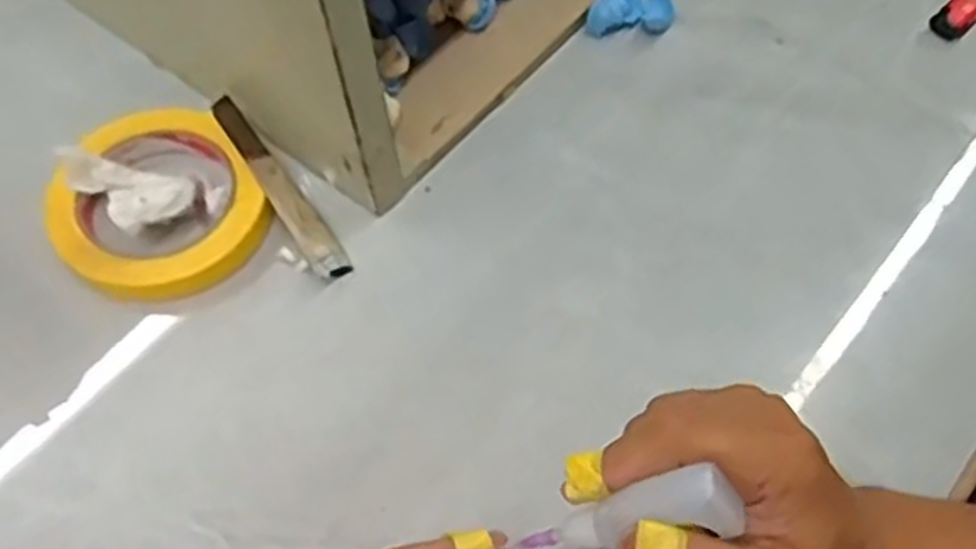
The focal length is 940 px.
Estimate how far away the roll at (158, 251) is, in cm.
48.9
